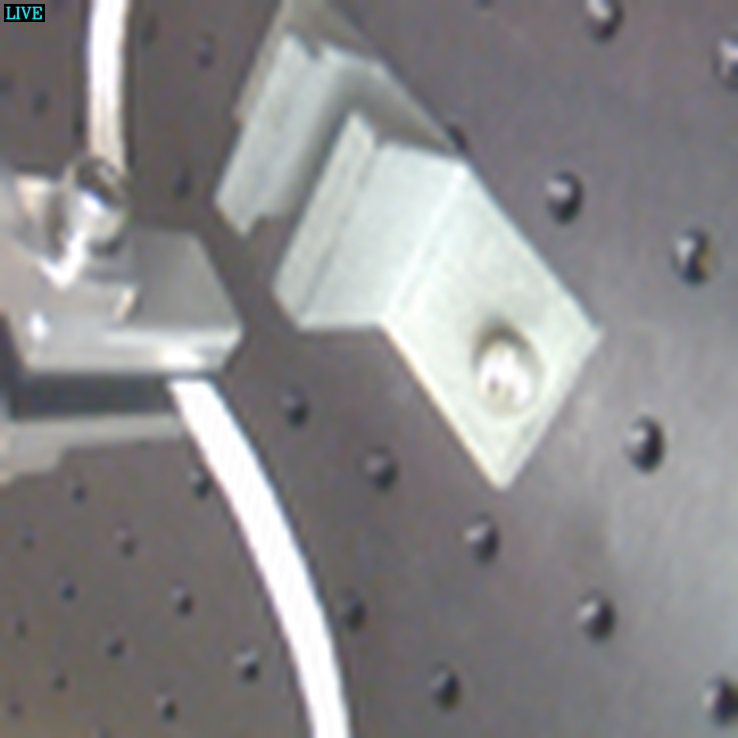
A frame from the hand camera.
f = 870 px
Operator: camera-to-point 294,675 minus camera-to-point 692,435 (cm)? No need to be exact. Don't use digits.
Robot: Six centimetres
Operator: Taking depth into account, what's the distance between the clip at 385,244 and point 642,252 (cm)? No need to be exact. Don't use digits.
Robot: Five centimetres
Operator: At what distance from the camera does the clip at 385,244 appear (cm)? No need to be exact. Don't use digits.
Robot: Fifteen centimetres
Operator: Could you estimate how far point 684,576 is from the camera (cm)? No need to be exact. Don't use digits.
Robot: Fourteen centimetres
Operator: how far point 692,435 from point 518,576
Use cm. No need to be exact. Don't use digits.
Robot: Four centimetres
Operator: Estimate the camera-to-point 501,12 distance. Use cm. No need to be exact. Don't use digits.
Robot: Fifteen centimetres
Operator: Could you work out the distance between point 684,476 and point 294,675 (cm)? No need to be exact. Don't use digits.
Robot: Ten centimetres
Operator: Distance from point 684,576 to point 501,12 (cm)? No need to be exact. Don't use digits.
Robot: Eight centimetres
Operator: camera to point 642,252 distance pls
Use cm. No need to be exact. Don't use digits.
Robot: Fourteen centimetres
